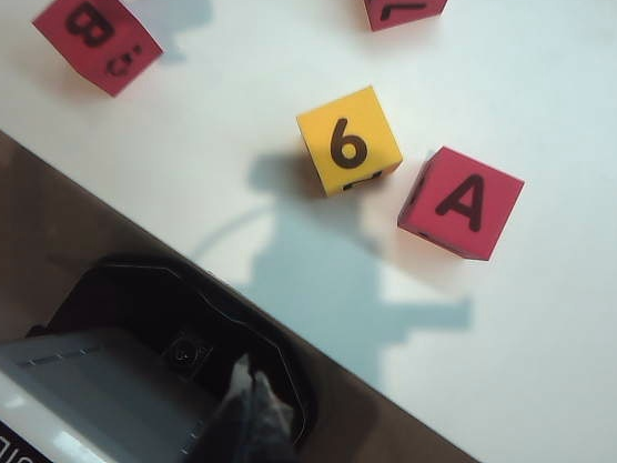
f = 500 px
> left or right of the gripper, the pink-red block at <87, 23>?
left
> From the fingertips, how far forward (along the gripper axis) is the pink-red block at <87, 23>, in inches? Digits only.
10.4
